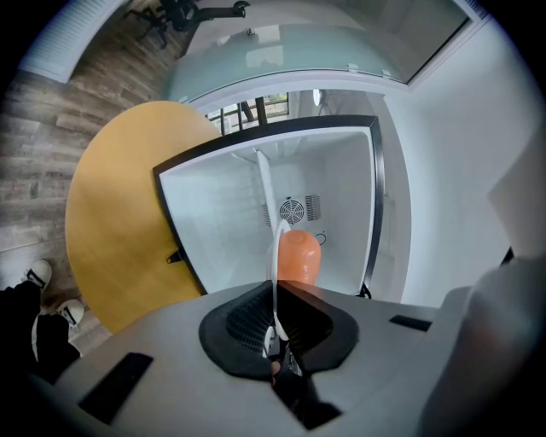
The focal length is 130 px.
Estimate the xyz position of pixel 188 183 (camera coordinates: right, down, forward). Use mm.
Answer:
(-217, -87, 284)

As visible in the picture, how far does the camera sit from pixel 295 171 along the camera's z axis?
0.393m

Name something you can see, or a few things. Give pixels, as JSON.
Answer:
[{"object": "sausage", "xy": [299, 256]}, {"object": "plate", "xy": [275, 260]}]

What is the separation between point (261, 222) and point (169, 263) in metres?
0.304

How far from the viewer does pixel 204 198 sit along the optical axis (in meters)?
0.359

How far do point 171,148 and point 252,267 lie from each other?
46.1 cm

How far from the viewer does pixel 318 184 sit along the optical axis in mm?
399

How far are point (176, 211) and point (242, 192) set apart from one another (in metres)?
0.220

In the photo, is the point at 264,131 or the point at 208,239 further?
the point at 208,239

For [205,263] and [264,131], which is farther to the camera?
[205,263]

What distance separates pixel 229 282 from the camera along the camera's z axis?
37.9 cm

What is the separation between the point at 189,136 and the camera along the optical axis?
0.356 m

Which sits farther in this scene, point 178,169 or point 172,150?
point 172,150

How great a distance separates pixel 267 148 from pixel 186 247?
287 mm

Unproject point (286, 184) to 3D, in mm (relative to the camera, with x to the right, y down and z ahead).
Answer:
(39, -109, 406)

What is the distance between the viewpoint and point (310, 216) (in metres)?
0.433

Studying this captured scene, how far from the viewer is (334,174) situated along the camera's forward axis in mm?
332

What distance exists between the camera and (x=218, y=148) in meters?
0.195
